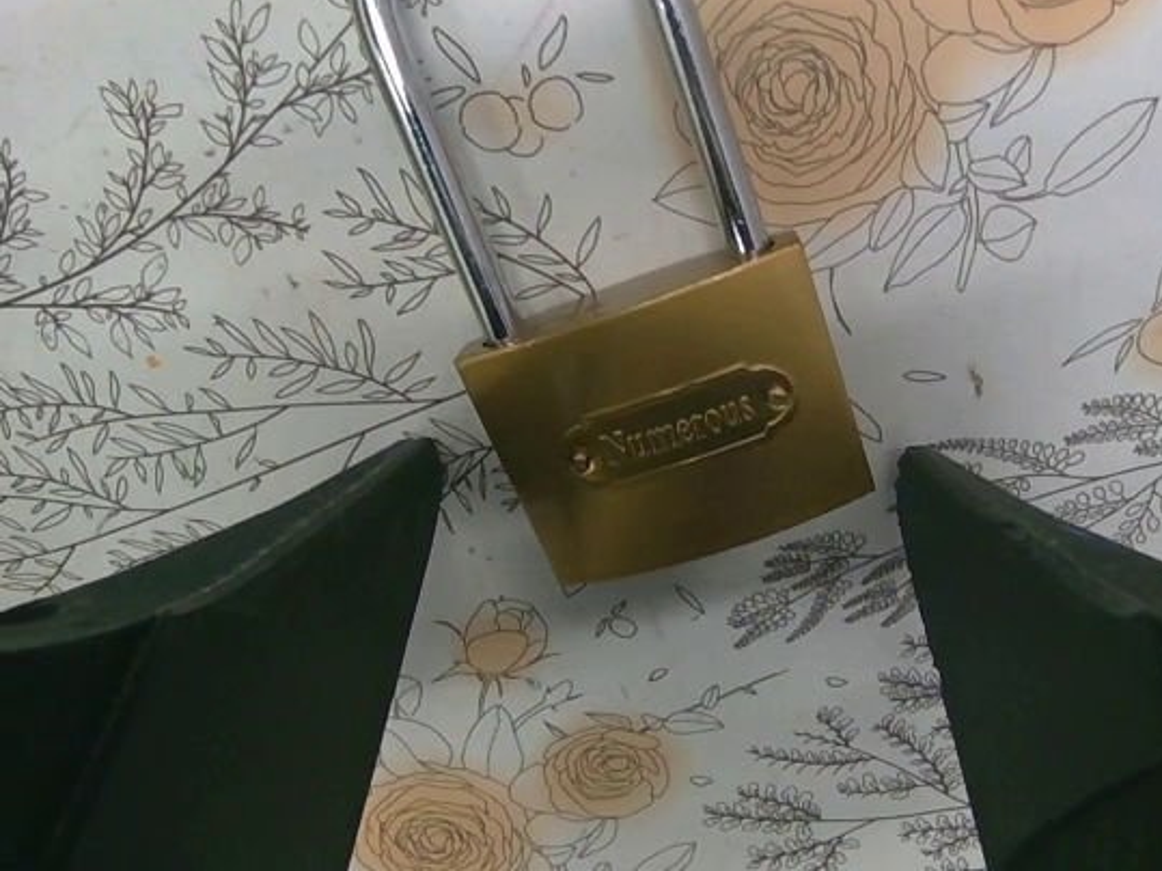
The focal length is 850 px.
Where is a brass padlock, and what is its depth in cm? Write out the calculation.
Pixel: (669, 417)
Edge pixels: (444, 231), (736, 140)
Apparent size = sqrt((736 - 444)^2 + (231 - 140)^2) = 306 px
True size ≈ 4.7 cm
Distance from the camera = focal length * true size / apparent size = 850 * 4.7 / 306 = 13.1 cm
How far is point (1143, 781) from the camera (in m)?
0.07
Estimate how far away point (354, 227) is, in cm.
13.6
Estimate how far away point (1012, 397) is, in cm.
14.8
